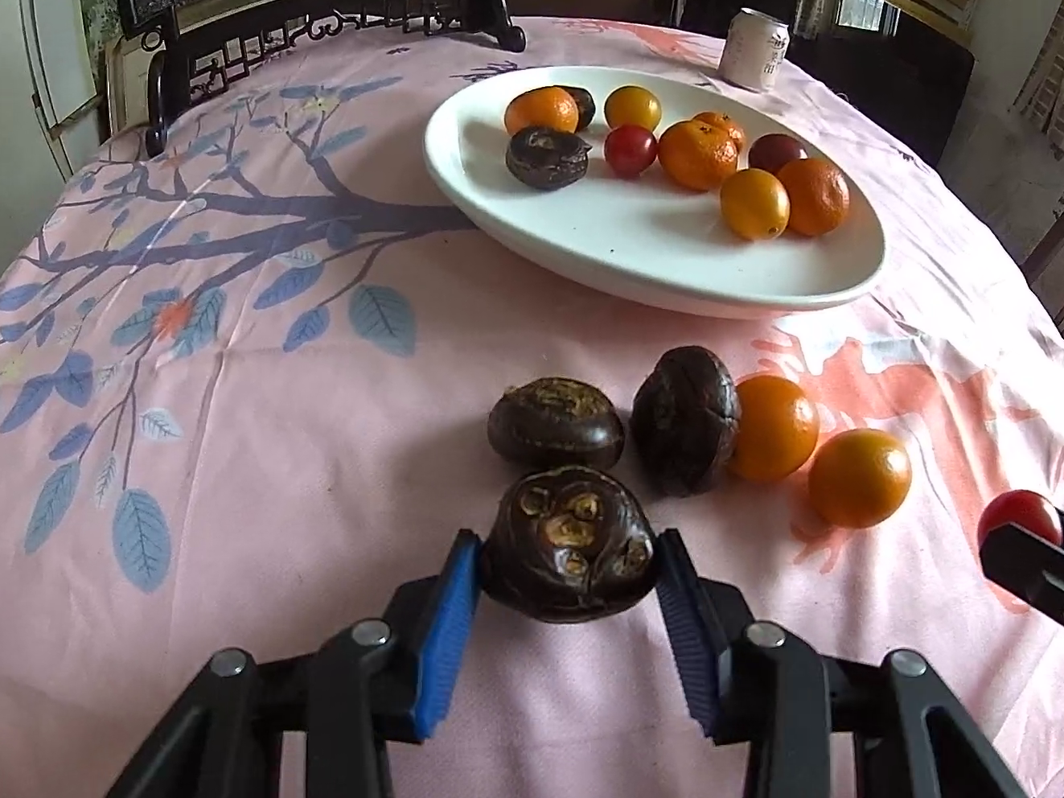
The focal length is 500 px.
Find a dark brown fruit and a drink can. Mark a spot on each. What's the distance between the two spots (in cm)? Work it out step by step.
Dark brown fruit: at (568, 551), depth ~ 10.9 cm
Drink can: at (756, 47), depth ~ 38.0 cm
Gap in the image plane ~ 45.6 cm
Depth gap = 38.0 - 10.9 = 27.1 cm
Total distance = sqrt(gap in the image plane**2 + depth gap**2) = sqrt(45.6**2 + 27.1**2) = 53.0 cm
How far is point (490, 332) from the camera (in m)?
0.189
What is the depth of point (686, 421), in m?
0.138
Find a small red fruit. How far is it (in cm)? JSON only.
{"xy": [630, 148], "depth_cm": 23.8}
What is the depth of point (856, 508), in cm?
14.1
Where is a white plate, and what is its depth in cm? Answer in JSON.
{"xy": [653, 243], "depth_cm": 22.1}
